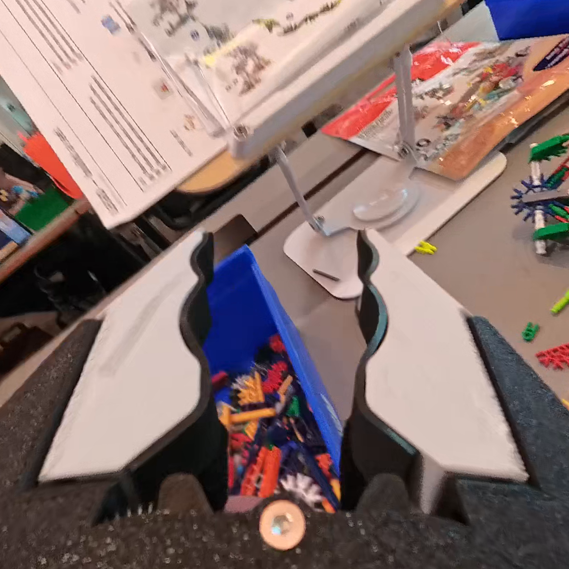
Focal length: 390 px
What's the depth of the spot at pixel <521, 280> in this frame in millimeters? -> 294
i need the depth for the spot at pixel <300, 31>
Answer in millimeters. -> 309
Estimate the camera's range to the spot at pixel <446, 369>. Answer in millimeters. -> 78
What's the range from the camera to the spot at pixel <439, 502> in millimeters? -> 64
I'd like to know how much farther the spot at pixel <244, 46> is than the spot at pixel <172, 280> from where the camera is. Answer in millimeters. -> 215
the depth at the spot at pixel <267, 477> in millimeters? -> 284
